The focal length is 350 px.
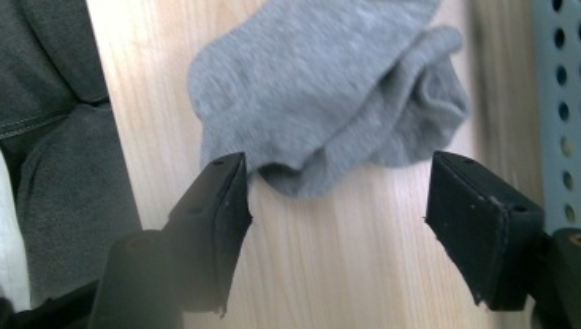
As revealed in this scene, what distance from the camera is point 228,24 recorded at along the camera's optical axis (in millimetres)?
174

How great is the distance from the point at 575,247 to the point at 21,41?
354mm

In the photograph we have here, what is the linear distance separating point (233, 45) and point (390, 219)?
12.0 cm

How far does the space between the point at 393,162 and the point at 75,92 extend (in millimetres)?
292

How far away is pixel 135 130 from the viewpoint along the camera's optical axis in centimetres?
18.9

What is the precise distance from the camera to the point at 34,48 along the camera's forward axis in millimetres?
279

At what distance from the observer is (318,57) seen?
155mm

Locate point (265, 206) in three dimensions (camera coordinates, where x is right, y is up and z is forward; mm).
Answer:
(-13, -23, 189)

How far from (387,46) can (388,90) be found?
0.066 ft

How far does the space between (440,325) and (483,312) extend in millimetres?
24

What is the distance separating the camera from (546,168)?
0.158 meters

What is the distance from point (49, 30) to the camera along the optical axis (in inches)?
10.91

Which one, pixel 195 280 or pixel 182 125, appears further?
pixel 182 125

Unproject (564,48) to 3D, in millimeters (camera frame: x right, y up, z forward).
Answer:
(111, 47, 131)

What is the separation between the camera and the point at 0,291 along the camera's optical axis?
0.311m

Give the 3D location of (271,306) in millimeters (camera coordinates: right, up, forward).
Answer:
(-11, -81, 198)

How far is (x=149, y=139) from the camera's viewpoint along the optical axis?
190mm

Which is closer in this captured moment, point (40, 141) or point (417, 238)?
point (417, 238)

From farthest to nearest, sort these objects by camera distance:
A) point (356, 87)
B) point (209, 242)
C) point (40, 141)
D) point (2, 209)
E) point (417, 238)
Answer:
point (40, 141) → point (2, 209) → point (417, 238) → point (356, 87) → point (209, 242)

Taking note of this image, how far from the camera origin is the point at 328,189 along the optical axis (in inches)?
7.16

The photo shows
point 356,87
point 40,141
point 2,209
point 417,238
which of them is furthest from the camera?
point 40,141

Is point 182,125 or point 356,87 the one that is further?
point 182,125

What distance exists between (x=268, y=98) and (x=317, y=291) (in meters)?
0.110
